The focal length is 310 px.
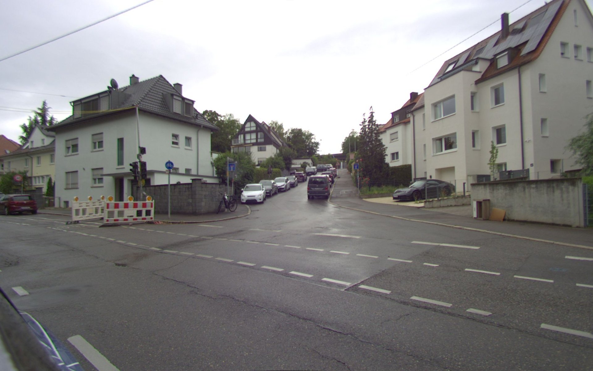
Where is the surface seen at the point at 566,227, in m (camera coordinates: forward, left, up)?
(9.89, -8.82, -1.34)

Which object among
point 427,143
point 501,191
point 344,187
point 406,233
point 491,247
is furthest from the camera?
point 344,187

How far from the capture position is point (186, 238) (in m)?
10.3

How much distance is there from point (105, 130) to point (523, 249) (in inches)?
1126

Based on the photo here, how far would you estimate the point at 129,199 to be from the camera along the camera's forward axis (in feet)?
75.3

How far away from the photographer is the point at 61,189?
2917cm

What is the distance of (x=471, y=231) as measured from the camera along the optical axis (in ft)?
31.4

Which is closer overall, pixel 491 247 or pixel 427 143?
pixel 491 247

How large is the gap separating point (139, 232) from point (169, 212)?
6.29m

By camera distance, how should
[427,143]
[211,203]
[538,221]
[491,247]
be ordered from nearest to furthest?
[491,247] → [538,221] → [211,203] → [427,143]

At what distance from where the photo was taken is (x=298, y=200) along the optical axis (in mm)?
27011

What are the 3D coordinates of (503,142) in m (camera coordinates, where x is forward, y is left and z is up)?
(27.02, -18.54, 3.55)

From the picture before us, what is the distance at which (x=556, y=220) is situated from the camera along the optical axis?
33.5 ft

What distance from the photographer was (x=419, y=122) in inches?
1240

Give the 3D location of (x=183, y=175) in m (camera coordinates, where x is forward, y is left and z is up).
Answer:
(27.49, 9.69, 0.76)

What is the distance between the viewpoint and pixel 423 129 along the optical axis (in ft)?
102

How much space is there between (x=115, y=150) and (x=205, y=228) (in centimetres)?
1675

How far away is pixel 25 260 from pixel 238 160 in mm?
21881

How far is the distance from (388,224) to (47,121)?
301 ft

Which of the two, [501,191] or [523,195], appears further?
[501,191]

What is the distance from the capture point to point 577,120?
71.4 feet

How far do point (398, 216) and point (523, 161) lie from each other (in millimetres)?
13159

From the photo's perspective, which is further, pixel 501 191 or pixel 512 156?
pixel 512 156
